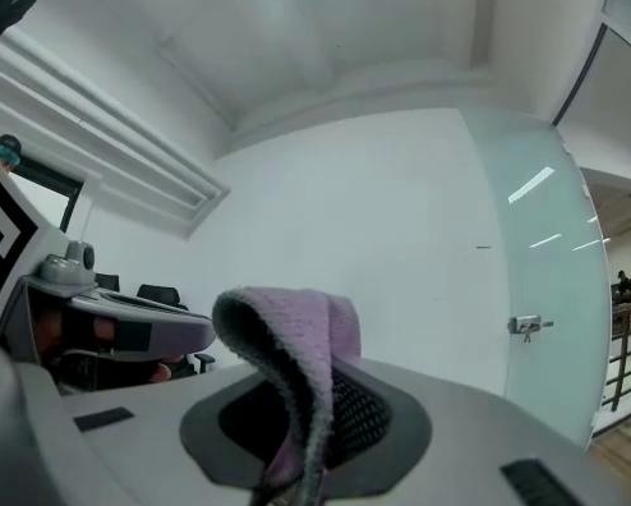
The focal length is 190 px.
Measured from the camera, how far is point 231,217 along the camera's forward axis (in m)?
1.516

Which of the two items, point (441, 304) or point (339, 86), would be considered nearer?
point (441, 304)

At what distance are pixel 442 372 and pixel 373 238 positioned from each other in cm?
80.0

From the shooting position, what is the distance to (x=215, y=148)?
1.927m

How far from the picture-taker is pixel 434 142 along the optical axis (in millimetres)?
1080

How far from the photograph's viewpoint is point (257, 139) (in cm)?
186.1

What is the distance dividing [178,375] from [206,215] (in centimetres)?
135.7

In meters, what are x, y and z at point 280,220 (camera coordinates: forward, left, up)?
(1.329, 0.245, 0.229)

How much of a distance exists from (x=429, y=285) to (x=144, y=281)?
6.490 ft

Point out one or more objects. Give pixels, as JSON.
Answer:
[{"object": "cloth", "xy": [298, 358]}]

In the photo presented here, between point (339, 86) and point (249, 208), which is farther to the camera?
point (339, 86)

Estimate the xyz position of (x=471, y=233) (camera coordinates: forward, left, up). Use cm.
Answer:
(88.9, -84.6, 11.2)

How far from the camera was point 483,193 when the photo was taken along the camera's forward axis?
905 millimetres

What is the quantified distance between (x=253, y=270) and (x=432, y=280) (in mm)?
1111

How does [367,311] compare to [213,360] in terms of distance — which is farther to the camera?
[213,360]

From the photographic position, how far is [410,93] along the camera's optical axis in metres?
1.416

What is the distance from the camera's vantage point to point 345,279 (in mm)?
1077

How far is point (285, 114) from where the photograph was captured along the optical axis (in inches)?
71.62
